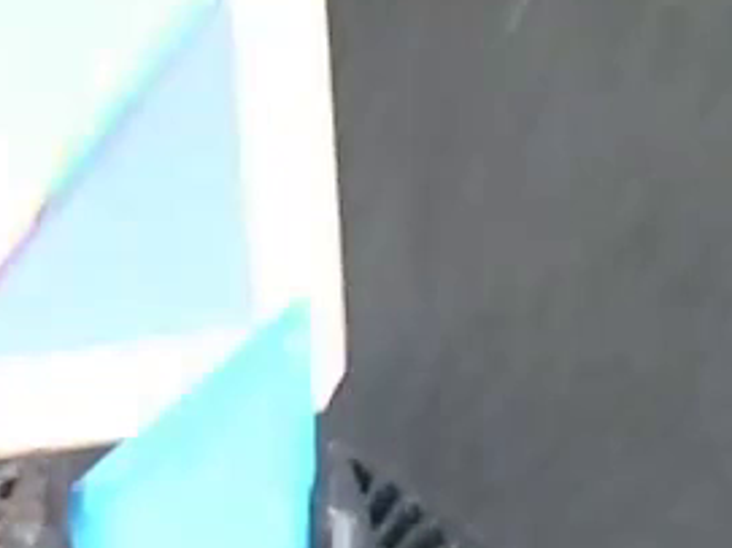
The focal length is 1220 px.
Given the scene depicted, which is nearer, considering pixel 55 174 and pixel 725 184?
pixel 55 174

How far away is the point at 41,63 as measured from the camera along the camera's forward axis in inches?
6.34

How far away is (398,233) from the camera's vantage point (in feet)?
0.60

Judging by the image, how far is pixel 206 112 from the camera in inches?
6.62

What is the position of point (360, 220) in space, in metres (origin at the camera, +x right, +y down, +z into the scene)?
(-0.001, -0.008, 0.182)

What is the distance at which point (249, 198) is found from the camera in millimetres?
174

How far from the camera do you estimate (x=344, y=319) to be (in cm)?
18.7

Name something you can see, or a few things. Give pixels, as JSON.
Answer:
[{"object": "light blue triangle", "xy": [209, 516]}]

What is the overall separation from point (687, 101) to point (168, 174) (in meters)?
0.08

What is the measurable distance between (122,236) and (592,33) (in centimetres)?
7.3

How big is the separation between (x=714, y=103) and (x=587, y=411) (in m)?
0.05

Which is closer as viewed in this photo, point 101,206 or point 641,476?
point 101,206

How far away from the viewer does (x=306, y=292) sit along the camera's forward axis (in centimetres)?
18.1

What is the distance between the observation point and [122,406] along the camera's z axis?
0.18 m

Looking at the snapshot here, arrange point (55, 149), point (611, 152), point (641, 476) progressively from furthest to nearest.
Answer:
1. point (641, 476)
2. point (611, 152)
3. point (55, 149)

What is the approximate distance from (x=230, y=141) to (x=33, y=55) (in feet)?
0.10

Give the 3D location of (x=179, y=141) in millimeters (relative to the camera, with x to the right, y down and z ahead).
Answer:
(-26, -18, 169)

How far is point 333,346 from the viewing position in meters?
0.19
